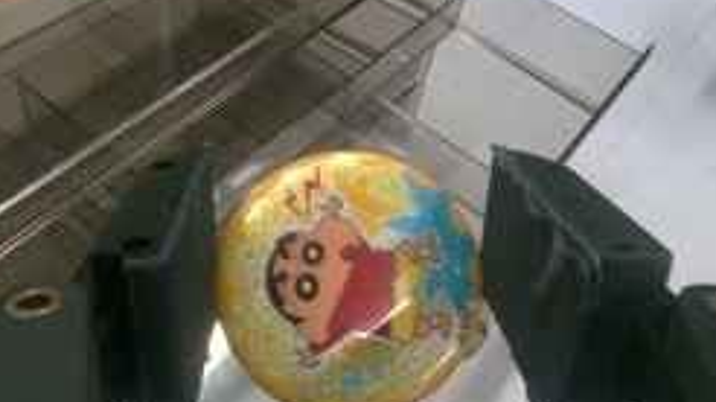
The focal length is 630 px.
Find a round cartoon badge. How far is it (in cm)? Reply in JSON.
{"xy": [347, 260], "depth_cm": 9.4}
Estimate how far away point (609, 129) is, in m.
0.327
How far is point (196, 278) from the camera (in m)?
0.091
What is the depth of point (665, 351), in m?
0.075
